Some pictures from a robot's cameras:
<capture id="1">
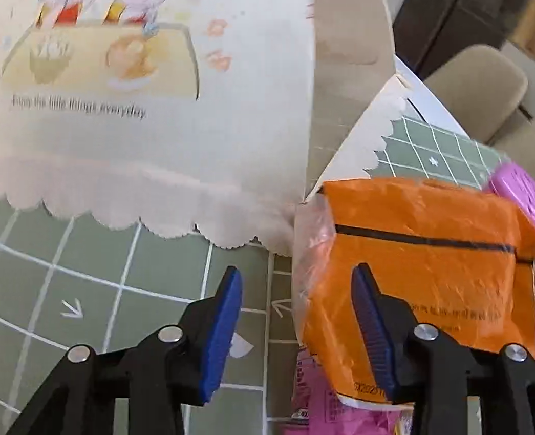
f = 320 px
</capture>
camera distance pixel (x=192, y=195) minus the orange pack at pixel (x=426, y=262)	0.087 m.
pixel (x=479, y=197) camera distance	0.133 m.
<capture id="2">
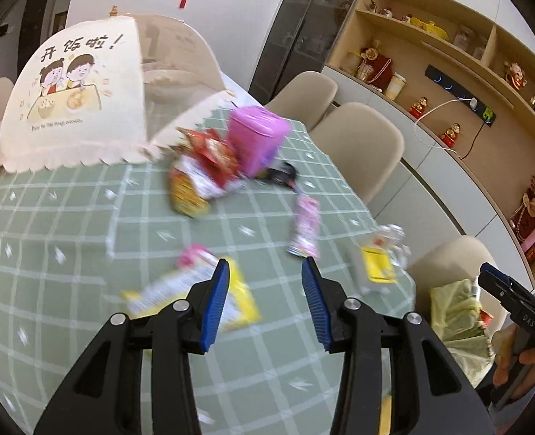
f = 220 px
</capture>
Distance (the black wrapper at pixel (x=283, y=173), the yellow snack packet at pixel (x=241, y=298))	0.217 m.
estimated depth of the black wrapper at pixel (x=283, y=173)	0.344 m.
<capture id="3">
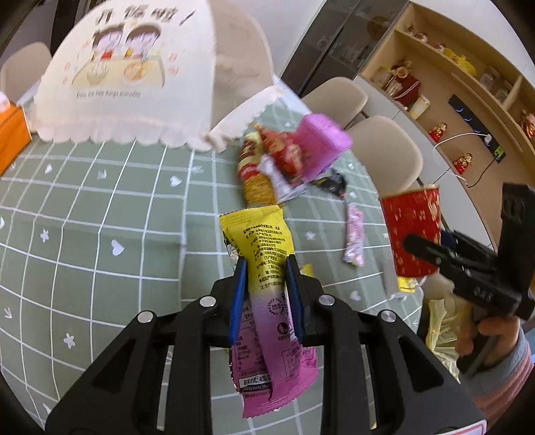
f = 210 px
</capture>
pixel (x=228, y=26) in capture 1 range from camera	0.179 m.
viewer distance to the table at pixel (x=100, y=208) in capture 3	0.169 m.
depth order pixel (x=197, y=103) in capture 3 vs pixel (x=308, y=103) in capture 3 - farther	Pixel (x=308, y=103) in capture 3.
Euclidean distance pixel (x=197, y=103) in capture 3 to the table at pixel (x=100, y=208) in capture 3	0.198 m.
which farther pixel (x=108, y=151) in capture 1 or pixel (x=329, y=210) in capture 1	Pixel (x=108, y=151) in capture 1.
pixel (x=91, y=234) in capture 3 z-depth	0.151 m.
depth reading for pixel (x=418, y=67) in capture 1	1.379 m.
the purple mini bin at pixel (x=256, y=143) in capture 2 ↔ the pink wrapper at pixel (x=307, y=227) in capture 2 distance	0.136 m.
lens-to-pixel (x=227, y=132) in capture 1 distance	0.204 m.
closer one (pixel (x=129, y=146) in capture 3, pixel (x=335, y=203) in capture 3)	Pixel (x=129, y=146) in capture 3.
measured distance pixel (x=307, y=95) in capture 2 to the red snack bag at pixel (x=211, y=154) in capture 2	1.084 m.
